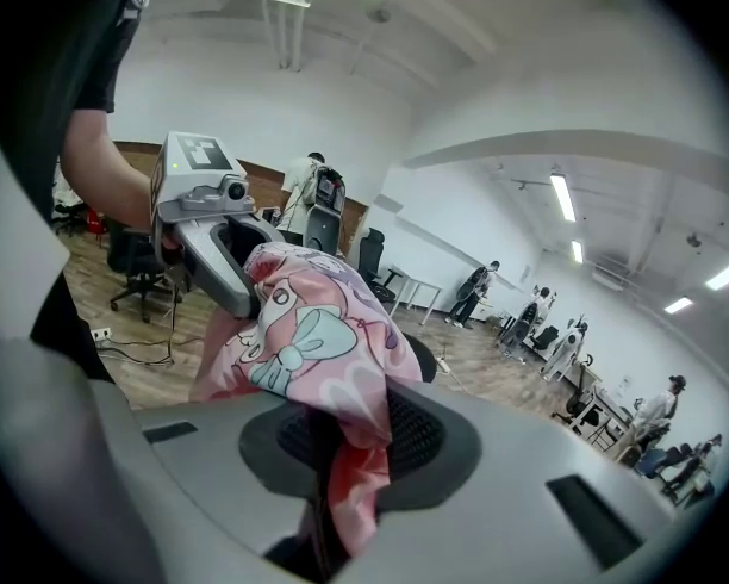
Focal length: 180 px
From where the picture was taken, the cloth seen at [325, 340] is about 0.10 m away.
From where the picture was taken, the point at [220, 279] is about 0.10 m away.
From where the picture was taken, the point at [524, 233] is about 3.43 m away.
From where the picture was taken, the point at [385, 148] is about 1.98 m away.
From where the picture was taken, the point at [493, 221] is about 3.02 m away.
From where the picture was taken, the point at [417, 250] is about 2.91 m away.
